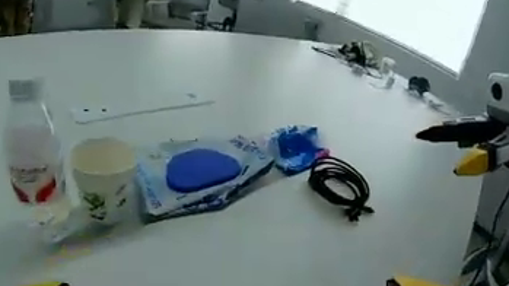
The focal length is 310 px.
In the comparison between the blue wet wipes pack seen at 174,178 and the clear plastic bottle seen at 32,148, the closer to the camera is the clear plastic bottle.
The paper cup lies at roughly 30cm from the camera.
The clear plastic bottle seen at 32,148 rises 17cm from the table.
